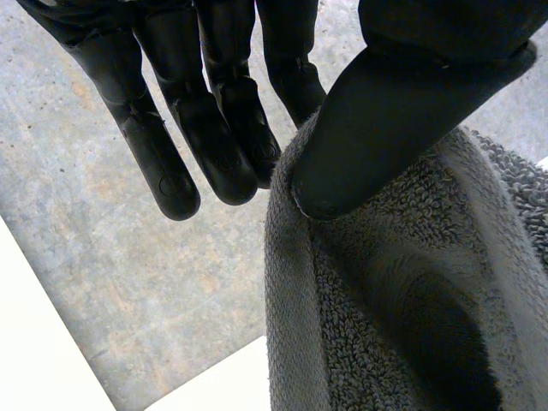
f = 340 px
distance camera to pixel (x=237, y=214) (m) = 0.69
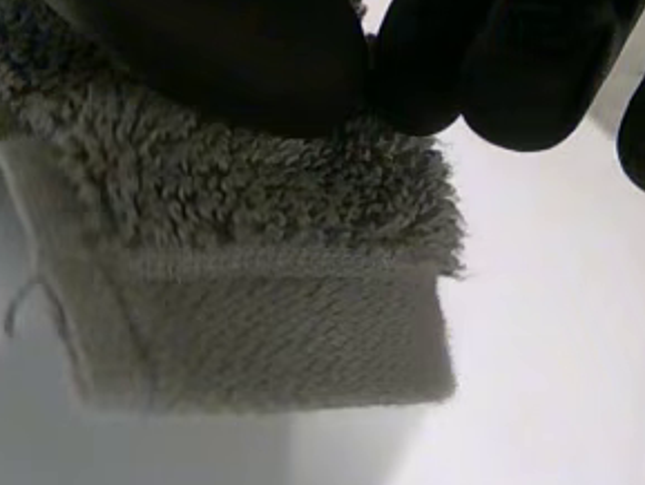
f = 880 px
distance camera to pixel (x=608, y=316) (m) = 0.44
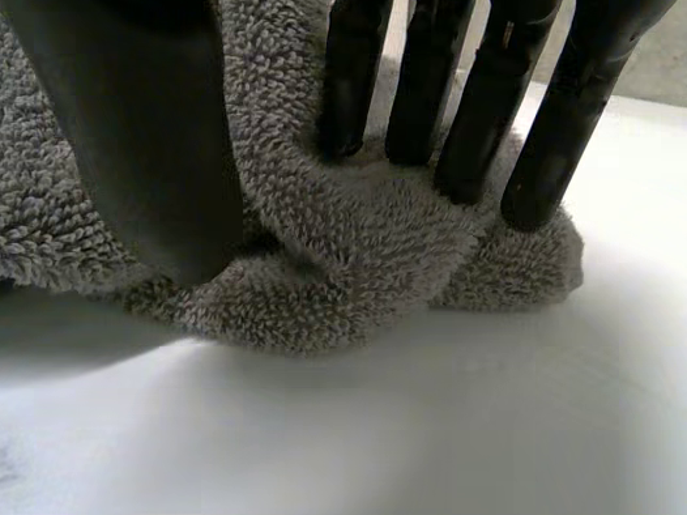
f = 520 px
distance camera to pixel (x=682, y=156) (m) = 0.42
